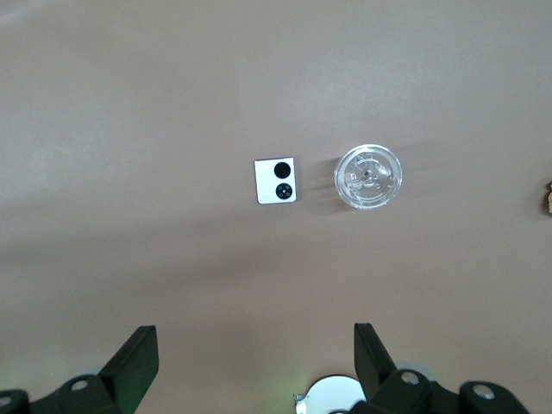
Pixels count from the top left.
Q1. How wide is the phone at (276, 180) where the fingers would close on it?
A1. 77 millimeters

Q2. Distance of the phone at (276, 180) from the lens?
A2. 645 millimeters

